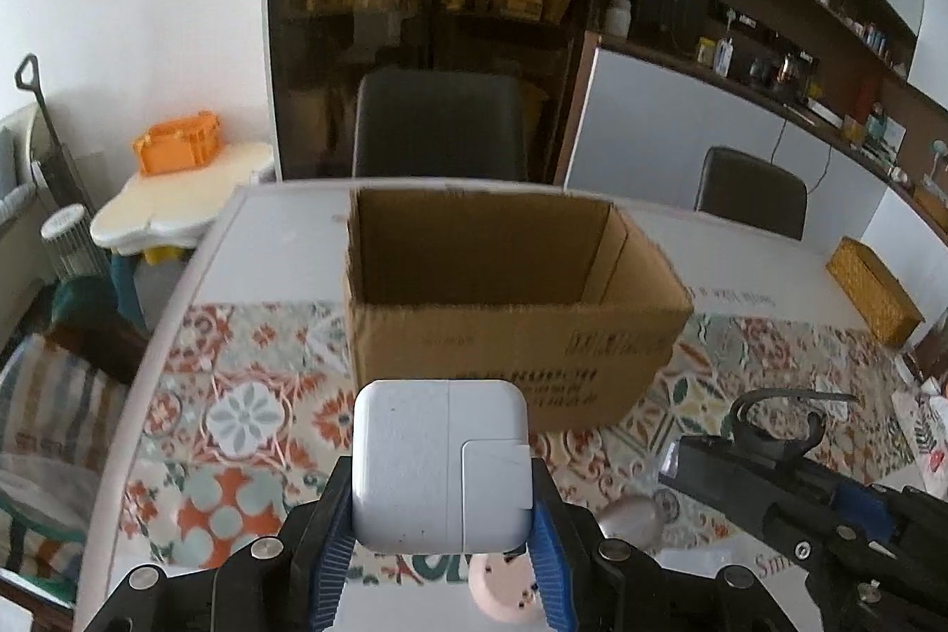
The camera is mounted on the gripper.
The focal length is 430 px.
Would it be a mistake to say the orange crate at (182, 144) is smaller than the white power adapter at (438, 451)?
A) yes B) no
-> A)
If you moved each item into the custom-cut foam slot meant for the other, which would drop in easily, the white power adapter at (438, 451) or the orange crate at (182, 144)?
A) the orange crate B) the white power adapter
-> B)
